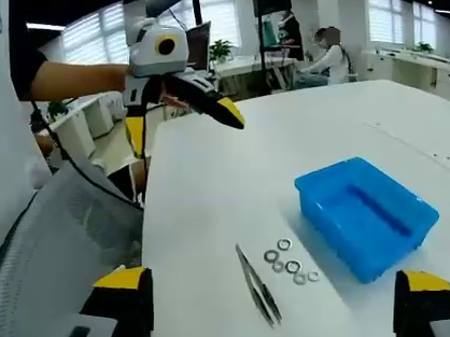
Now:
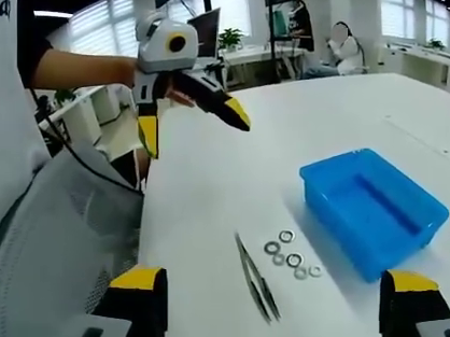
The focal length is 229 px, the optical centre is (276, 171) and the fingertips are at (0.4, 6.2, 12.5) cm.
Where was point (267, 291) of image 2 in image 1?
[269, 296]
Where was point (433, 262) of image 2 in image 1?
[426, 262]
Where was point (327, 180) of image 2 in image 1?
[321, 189]
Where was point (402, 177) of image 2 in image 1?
[392, 183]
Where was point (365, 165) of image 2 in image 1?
[357, 173]
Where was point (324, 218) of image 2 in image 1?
[320, 225]
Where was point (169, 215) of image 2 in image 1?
[167, 227]
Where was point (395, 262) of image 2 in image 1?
[389, 264]
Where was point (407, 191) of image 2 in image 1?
[398, 196]
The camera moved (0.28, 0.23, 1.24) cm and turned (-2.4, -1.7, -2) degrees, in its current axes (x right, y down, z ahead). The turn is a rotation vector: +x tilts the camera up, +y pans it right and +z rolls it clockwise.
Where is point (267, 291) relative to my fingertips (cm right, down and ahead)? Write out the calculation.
Match in image 1: (269, 296)
Lens distortion: too large to triangulate
Depth ~ 21.1 cm
Right of the camera ~ -0.9 cm
Down from the camera ~ 12.3 cm
Offset = (right, down, depth) - fingertips = (-0.9, 12.3, 21.1) - (0.4, 6.2, 12.5) = (-1.3, 6.1, 8.6) cm
Between the fingers? no
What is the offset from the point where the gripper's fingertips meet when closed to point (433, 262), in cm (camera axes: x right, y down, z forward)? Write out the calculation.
Match in image 1: (426, 262)
Lens distortion: too large to triangulate
Depth ~ 20.8 cm
Right of the camera ~ 18.6 cm
Down from the camera ~ 10.8 cm
Offset = (right, down, depth) - fingertips = (18.6, 10.8, 20.8) - (0.4, 6.2, 12.5) = (18.2, 4.6, 8.3) cm
Between the fingers? no
